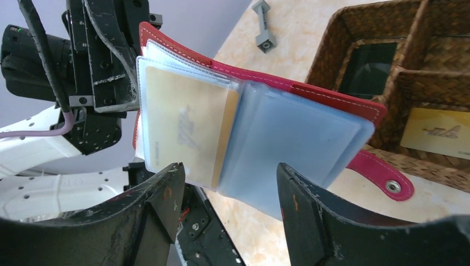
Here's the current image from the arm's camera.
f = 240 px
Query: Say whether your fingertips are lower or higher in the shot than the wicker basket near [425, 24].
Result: Lower.
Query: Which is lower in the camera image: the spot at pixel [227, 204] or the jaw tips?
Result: The spot at pixel [227, 204].
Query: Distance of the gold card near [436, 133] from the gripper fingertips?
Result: 28.1 centimeters.
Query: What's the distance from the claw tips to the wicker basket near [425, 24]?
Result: 31.1 centimeters.
